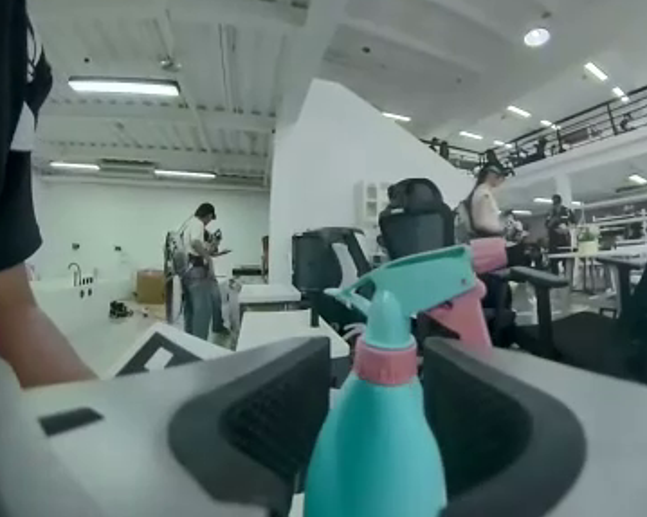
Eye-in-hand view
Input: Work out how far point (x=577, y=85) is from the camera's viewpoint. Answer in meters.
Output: 3.93 meters
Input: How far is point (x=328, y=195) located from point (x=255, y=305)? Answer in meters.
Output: 2.01 meters
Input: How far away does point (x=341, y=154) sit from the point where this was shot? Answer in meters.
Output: 3.77 meters
